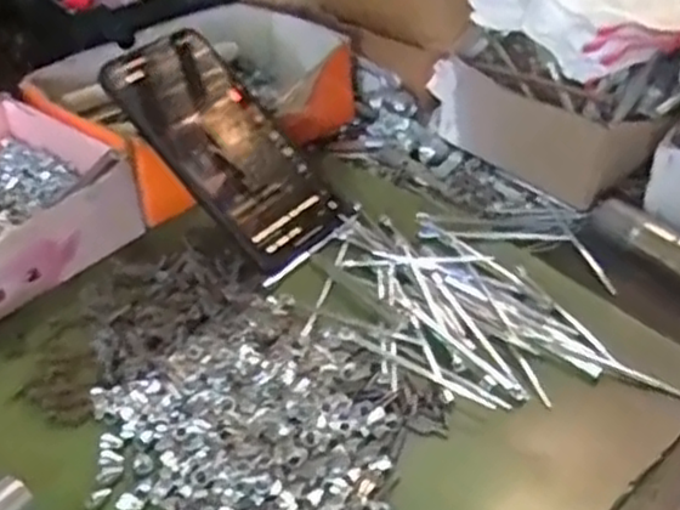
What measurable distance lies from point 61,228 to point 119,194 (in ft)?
0.138

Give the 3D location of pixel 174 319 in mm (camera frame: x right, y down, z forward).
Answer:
(-88, 35, 439)

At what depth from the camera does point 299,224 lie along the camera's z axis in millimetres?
493

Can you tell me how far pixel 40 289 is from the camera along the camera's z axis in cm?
46.4

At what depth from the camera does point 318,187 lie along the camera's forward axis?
51.2 cm

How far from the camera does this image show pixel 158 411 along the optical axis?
39.6 centimetres

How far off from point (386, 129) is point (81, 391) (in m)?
0.287

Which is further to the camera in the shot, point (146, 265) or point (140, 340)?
point (146, 265)

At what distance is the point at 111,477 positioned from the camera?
37.1 centimetres

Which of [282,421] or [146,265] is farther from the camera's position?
[146,265]

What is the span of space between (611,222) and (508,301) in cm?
9.6

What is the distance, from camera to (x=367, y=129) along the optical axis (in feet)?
1.958

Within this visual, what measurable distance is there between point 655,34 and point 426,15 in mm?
171

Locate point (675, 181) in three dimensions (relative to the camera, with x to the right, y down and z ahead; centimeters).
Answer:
(20.0, -4.4, 47.7)

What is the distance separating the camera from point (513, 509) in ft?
1.161

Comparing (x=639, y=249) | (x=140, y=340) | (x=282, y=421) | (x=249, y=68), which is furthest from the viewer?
(x=249, y=68)

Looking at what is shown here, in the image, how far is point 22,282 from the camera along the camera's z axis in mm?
451

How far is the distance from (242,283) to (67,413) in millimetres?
118

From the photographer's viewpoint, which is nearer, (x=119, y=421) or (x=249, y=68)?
(x=119, y=421)

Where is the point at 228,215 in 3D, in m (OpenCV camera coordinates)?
(-0.064, -0.023, 0.475)

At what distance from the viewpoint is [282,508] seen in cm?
35.3

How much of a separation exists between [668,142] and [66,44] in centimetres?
49.9

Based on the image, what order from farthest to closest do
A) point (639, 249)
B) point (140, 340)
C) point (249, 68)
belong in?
point (249, 68)
point (639, 249)
point (140, 340)
